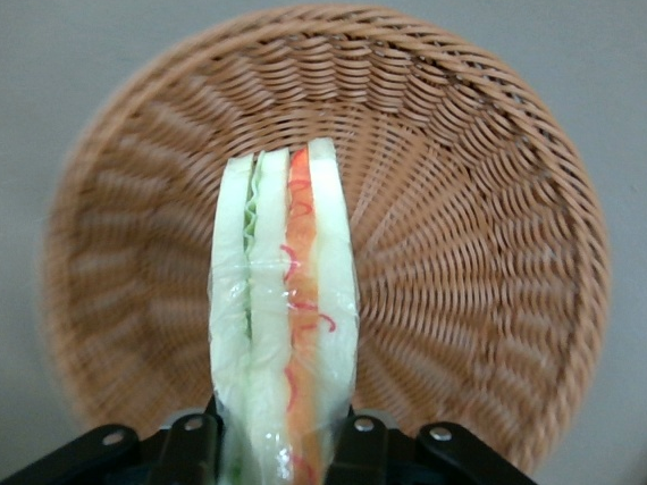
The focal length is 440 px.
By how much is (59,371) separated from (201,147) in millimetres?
145

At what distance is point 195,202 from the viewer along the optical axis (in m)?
0.262

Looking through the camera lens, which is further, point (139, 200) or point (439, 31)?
point (139, 200)

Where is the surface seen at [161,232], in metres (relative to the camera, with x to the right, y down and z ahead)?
(-0.097, -0.006, 0.264)

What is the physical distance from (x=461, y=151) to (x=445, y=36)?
0.066 metres

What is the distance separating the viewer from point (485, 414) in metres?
0.255

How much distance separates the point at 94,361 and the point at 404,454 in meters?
0.198

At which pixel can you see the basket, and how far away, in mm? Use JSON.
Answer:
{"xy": [486, 231], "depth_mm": 263}

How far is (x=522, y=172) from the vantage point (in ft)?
0.757

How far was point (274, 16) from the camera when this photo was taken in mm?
207

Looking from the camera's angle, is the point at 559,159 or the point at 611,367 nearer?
the point at 559,159

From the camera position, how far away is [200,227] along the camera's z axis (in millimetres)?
263

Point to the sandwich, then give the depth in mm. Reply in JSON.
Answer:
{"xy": [283, 334], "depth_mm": 132}

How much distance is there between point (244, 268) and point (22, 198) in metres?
0.210

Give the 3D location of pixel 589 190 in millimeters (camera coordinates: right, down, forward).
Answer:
(130, -26, 216)

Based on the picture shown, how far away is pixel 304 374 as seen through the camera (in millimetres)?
127

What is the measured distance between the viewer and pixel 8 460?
0.957ft

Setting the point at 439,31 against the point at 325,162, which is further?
the point at 439,31

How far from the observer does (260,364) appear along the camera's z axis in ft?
0.421
